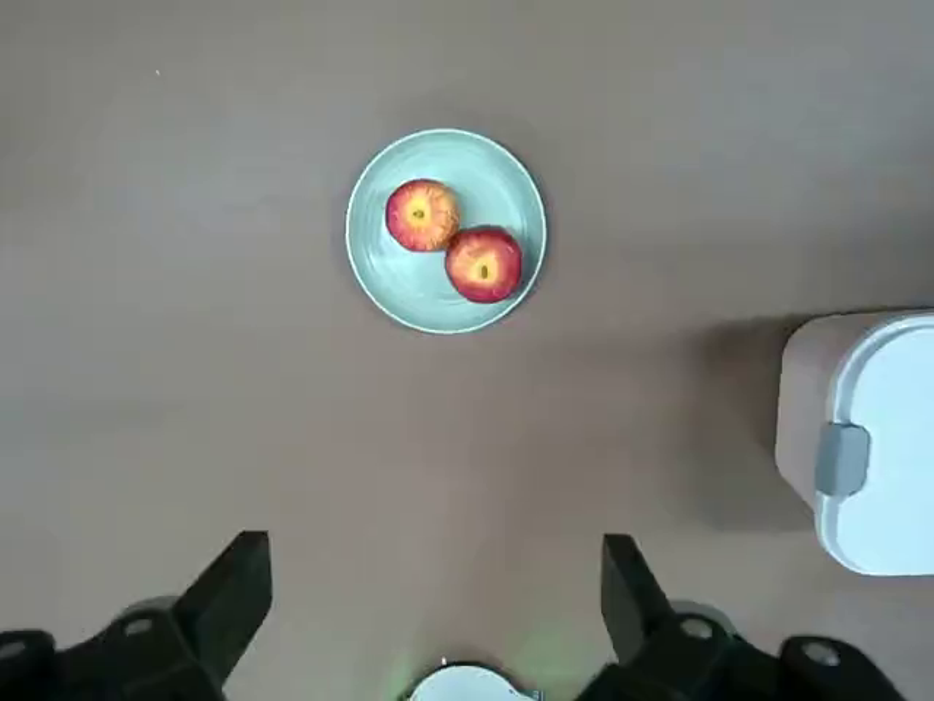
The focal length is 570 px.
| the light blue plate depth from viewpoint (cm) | 56.4 |
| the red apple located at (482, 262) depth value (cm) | 52.5 |
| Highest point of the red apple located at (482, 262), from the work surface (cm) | 6.8 |
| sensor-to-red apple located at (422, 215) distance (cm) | 51.7 |
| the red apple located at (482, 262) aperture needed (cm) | 6.9 |
